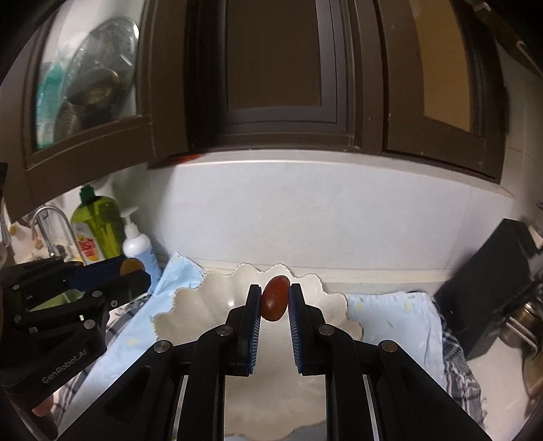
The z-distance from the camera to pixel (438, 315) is 10.9 in.
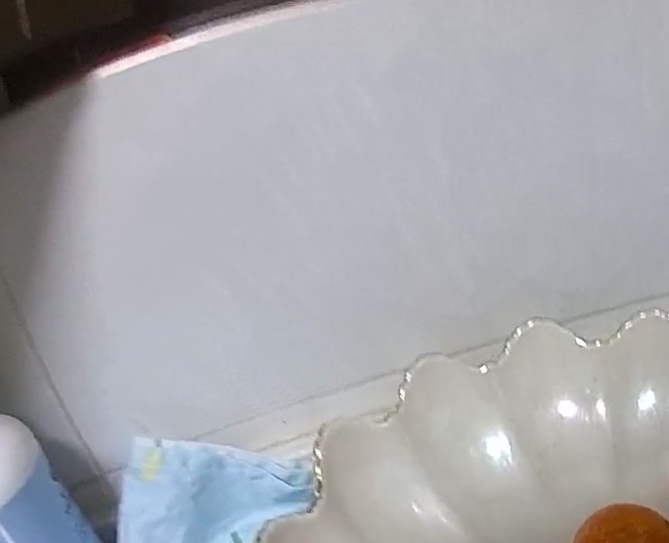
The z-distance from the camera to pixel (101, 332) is 11.2 in.
